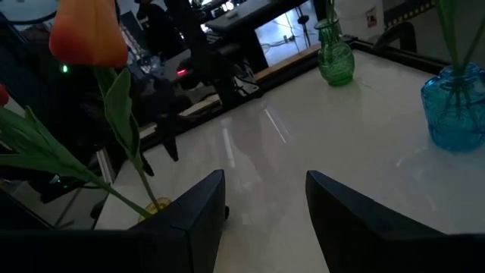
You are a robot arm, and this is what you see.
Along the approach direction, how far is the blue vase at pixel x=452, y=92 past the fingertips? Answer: approximately 176 millimetres
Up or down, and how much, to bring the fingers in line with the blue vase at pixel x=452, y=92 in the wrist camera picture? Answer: 8 millimetres up
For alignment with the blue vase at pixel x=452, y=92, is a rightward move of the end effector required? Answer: yes
